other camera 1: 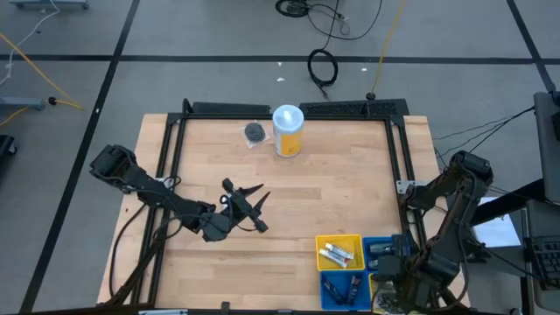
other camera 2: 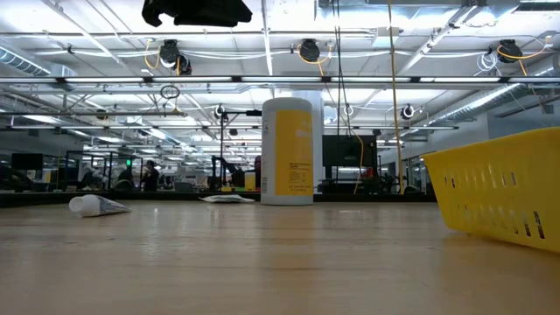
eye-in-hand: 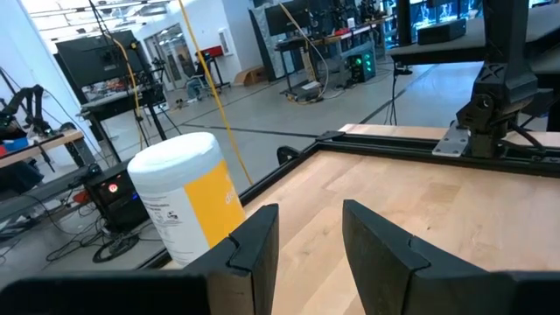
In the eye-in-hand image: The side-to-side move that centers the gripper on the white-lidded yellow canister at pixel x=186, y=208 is 114 mm to the left.
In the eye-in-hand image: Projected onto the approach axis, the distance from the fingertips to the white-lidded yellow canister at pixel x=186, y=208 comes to 173 mm.
